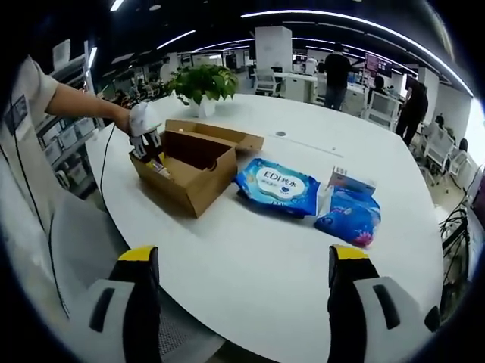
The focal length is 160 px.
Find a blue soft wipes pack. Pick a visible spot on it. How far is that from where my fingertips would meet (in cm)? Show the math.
Where the fingertips would meet: at (256, 243), depth ≈ 12.8 cm
Blue soft wipes pack: at (270, 184), depth ≈ 33.3 cm
Ahead = object depth - fingertip depth = 33.3 - 12.8 = 20.5 cm
Right of the fingertips ≈ 4.6 cm
Down from the fingertips ≈ -4.2 cm
Distance = √(ahead² + right² + down²) = √(20.5² + 4.6² + (-4.2)²) = 21.4 cm
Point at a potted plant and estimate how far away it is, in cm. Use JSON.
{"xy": [202, 85], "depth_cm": 65.0}
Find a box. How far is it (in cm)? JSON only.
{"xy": [199, 150], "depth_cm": 42.8}
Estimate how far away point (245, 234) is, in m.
0.289
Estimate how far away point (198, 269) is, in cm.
23.8
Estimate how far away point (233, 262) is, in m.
0.249
